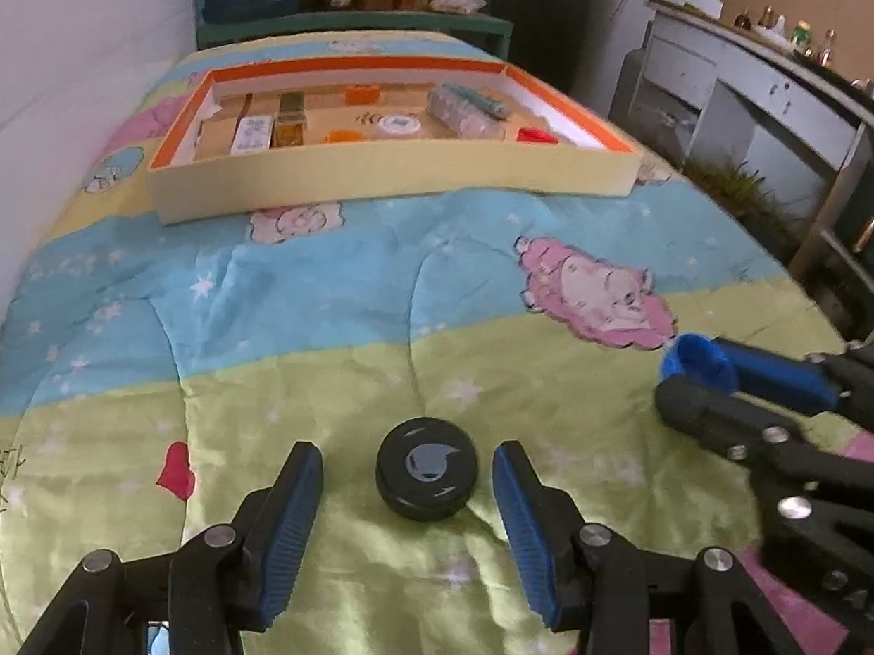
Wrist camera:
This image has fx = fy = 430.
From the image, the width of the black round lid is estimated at 28mm.
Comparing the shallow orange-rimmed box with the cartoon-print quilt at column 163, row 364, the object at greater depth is the shallow orange-rimmed box.
